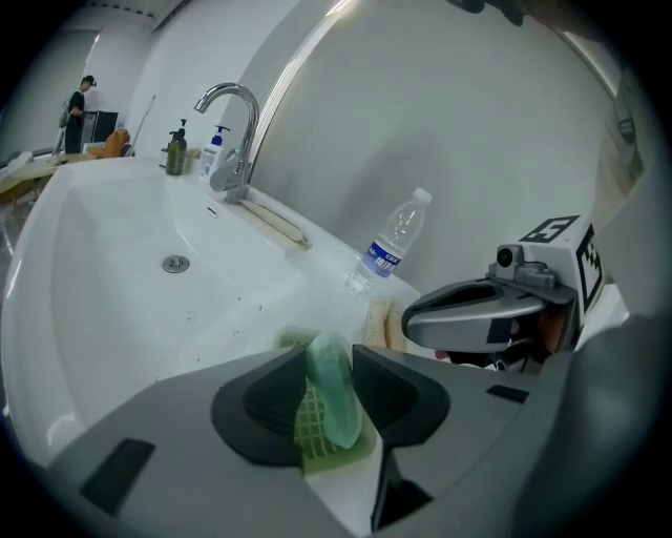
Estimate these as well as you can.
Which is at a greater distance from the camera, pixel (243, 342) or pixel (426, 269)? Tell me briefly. Pixel (426, 269), I'd say.
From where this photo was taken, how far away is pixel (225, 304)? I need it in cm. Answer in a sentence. It's about 28.4 cm away.
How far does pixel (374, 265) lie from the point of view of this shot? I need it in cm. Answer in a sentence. It's 27.0 cm away.
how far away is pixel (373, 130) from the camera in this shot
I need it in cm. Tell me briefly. Approximately 41.4 cm.
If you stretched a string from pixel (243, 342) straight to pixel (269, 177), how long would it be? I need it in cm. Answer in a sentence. It comes to 64.0 cm.
